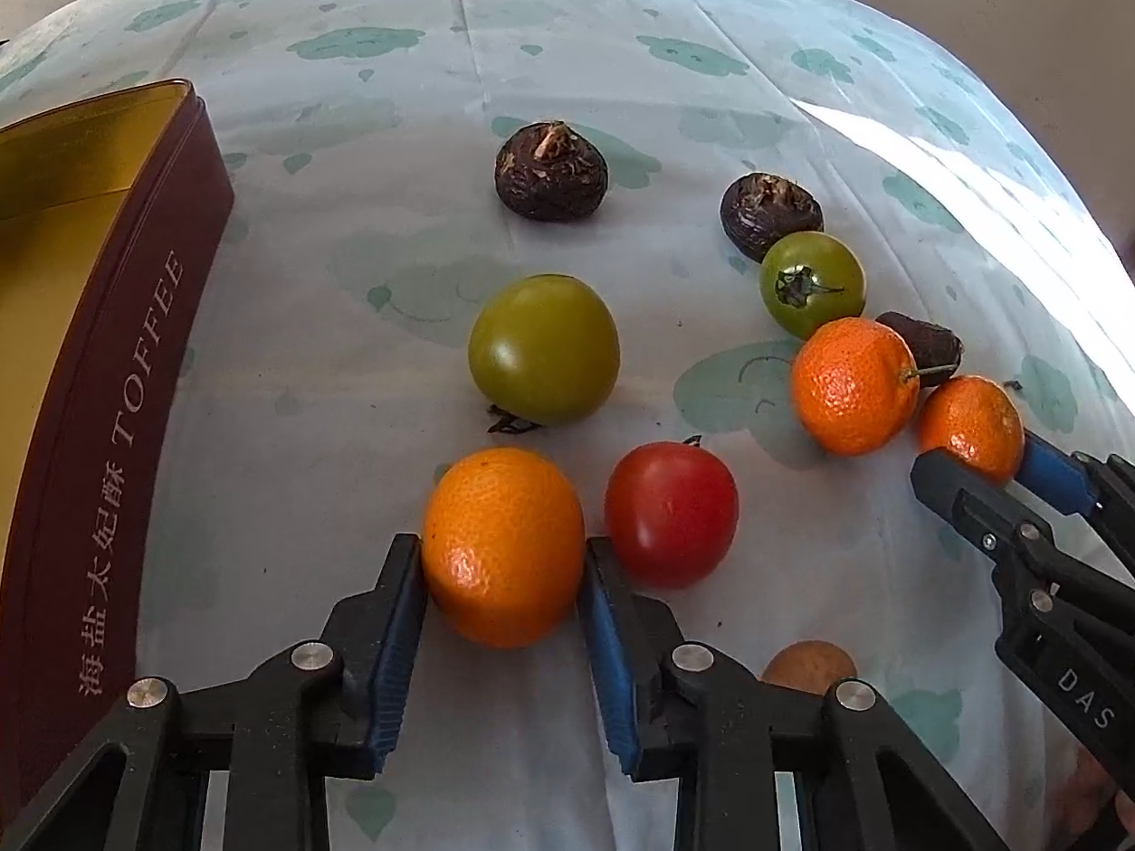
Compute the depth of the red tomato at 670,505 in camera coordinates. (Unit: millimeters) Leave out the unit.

111

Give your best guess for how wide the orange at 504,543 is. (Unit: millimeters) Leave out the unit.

32

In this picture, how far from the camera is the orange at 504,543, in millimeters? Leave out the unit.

100

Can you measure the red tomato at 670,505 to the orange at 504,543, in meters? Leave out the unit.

0.036

